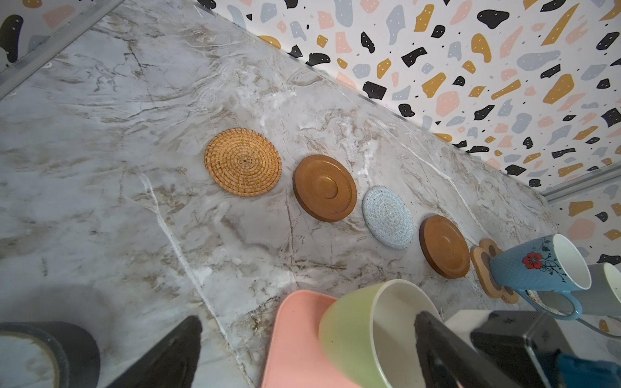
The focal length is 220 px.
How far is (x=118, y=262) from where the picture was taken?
22.0 cm

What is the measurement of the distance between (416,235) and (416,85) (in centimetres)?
33.3

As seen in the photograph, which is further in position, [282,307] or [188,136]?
[188,136]

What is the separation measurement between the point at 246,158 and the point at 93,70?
22.1 centimetres

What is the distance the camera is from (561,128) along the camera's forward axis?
0.527 metres

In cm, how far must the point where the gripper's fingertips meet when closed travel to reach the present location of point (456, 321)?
9.3

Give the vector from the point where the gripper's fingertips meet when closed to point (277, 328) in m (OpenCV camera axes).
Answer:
(-0.032, 0.080, 0.153)

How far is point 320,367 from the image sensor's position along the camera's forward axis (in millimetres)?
250

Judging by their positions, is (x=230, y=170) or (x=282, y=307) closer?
(x=282, y=307)

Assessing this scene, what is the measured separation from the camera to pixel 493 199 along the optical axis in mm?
543

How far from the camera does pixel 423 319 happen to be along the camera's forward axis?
88 mm

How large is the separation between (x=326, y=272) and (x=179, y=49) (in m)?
0.402

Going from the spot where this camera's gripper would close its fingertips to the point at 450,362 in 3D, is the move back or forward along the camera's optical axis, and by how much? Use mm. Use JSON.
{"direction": "back", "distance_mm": 23}

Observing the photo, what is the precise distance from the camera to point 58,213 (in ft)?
0.714

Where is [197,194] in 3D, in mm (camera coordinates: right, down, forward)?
(-138, -12, 276)

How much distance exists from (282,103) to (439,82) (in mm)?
368

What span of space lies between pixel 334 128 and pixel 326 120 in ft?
0.070

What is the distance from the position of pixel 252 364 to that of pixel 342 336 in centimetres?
10.9

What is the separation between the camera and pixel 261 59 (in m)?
0.418

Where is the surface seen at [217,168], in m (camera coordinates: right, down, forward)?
(-0.121, -0.046, 0.294)

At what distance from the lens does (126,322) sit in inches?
8.10

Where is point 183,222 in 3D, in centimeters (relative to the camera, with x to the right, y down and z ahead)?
(-14.5, 2.0, 25.7)

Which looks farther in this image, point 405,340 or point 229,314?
point 229,314

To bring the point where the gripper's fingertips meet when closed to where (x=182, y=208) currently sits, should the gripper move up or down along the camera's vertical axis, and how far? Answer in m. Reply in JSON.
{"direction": "up", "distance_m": 0.047}

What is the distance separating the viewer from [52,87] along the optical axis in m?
0.261

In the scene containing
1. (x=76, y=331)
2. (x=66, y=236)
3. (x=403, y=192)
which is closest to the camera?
(x=76, y=331)

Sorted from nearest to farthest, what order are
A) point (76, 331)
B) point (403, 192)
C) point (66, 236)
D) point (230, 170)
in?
point (76, 331)
point (66, 236)
point (230, 170)
point (403, 192)
